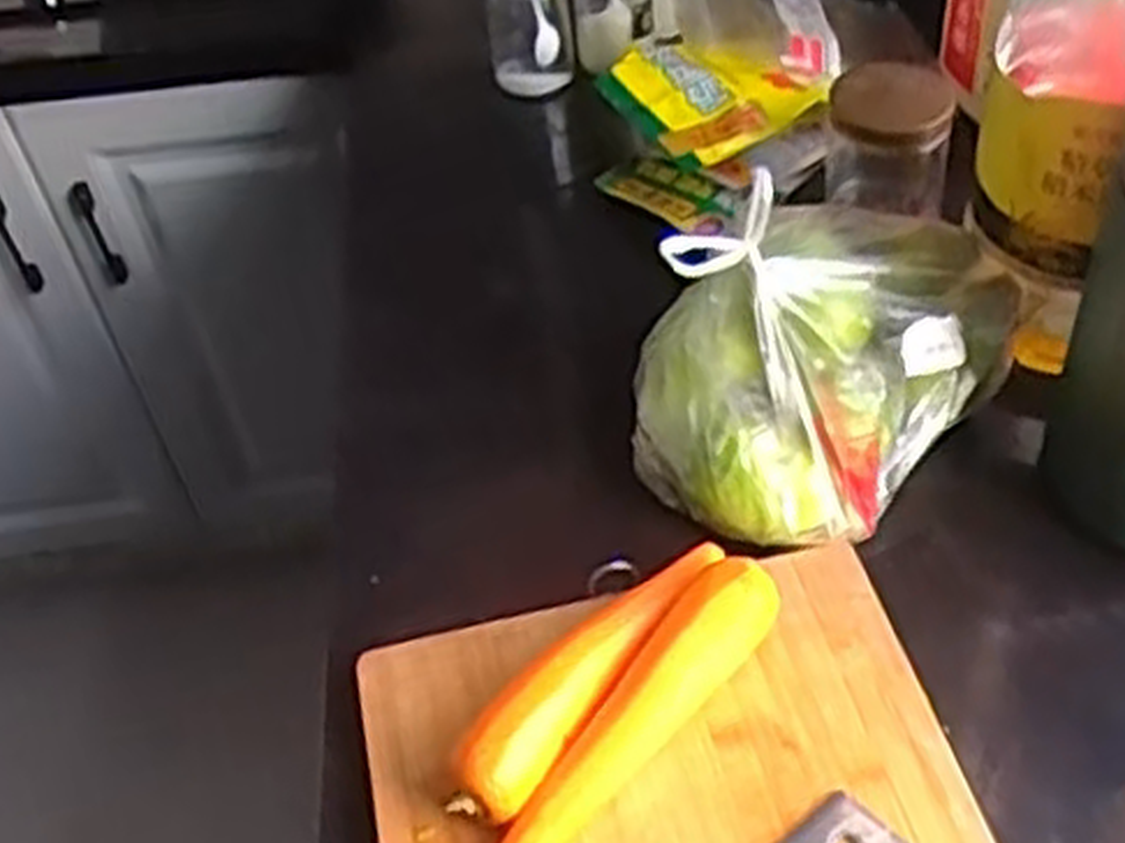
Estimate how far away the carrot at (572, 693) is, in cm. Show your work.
Edge pixels: (705, 542), (481, 819)
Physical span ≈ 17.2 cm
Span in pixels = √((705 - 481)² + (819 - 542)²) = 356 px
Focal length ≈ 1370 px
Depth = focal length × physical span / span in pixels = 1370 × 17.2 / 356 = 66.2 cm
